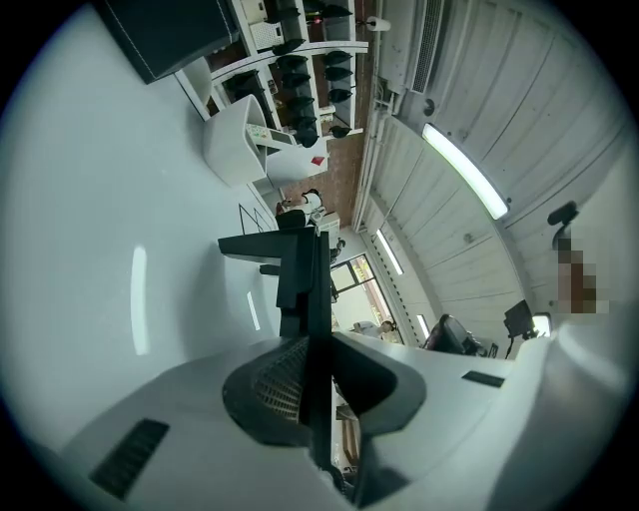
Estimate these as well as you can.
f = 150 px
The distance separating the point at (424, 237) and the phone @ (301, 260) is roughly 3.2 m.
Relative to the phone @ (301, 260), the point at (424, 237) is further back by 2.5 m.
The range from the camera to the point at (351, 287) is 5.0 m.
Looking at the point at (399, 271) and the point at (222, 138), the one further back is the point at (399, 271).
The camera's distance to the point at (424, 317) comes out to 3.1 m.
